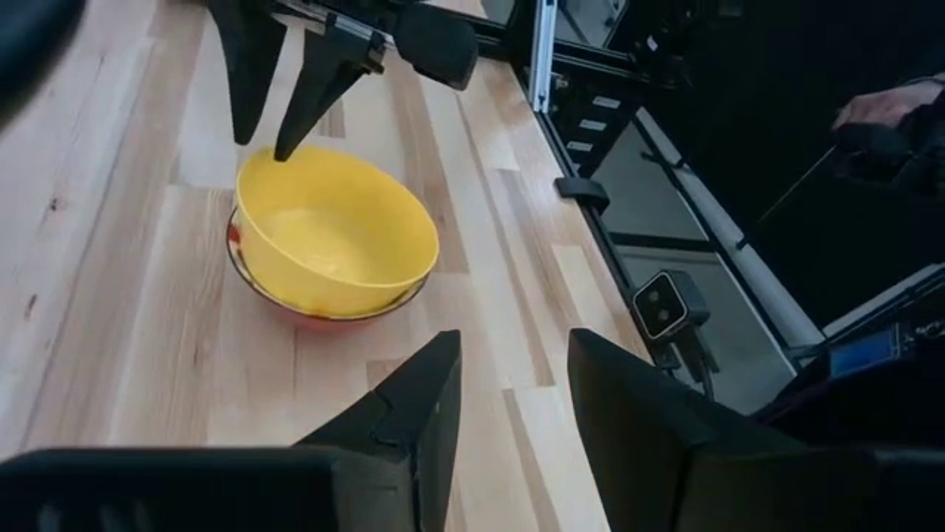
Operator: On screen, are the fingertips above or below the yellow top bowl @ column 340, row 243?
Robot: below
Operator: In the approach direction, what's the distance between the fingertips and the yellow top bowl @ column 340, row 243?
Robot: 21.4 centimeters
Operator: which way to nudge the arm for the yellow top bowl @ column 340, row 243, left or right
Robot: left
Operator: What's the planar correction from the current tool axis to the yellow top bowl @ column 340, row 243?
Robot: left by 10.3 centimeters; down by 3.7 centimeters
